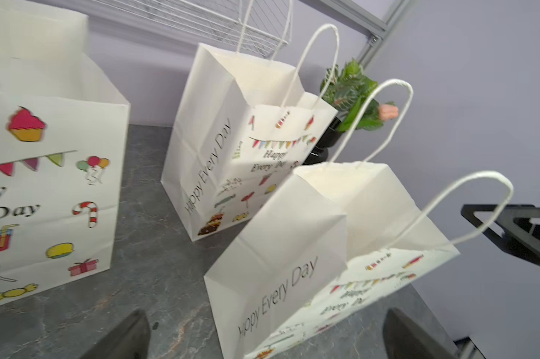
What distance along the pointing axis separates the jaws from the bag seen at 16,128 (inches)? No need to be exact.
4 inches
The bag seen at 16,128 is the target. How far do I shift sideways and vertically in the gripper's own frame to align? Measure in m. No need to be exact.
left: 0.17 metres / up: 0.04 metres
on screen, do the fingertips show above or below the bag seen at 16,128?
below
